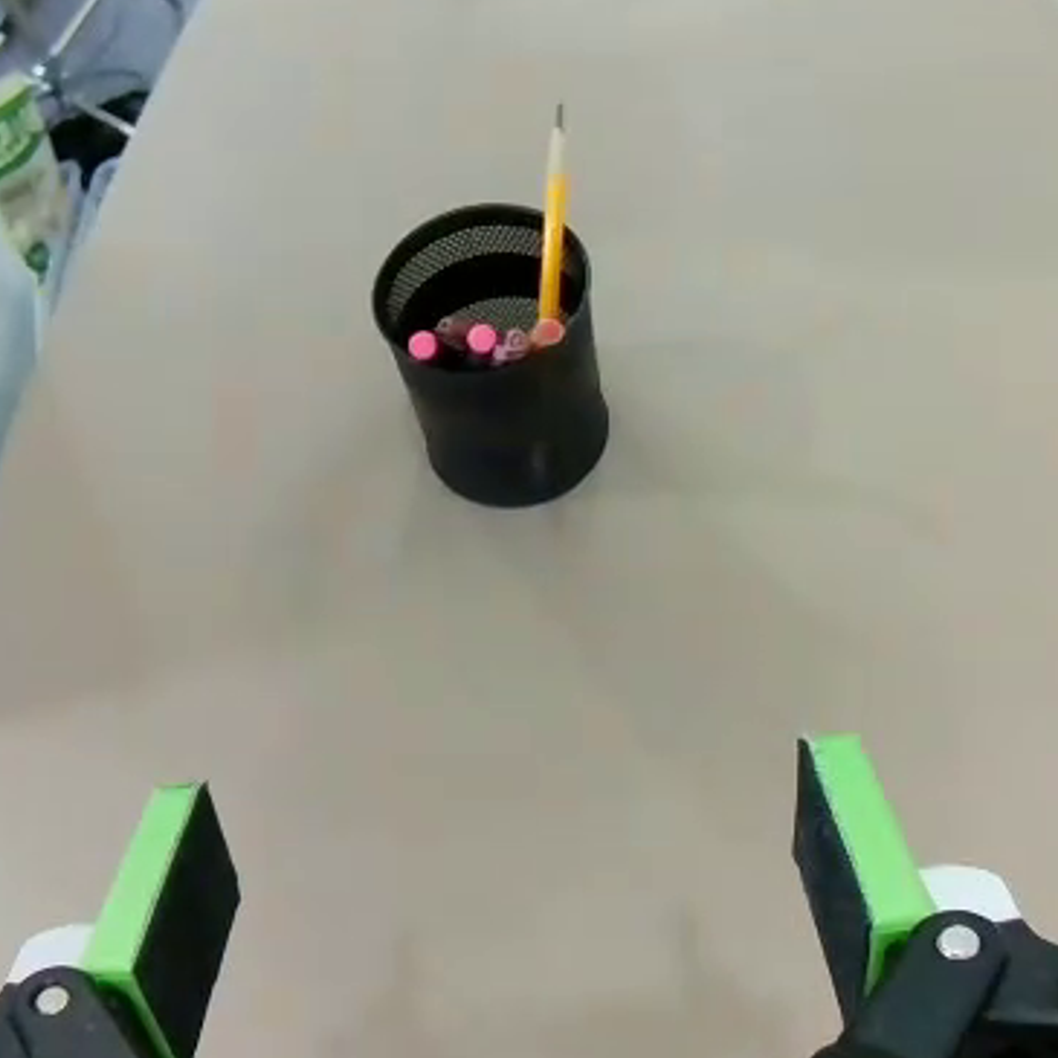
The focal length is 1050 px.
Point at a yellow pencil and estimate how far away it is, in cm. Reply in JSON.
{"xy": [552, 227], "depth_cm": 38.7}
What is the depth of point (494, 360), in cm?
35.9
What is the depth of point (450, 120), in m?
0.583
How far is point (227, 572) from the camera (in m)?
0.459
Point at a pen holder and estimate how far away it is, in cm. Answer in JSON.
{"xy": [511, 430], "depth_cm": 40.0}
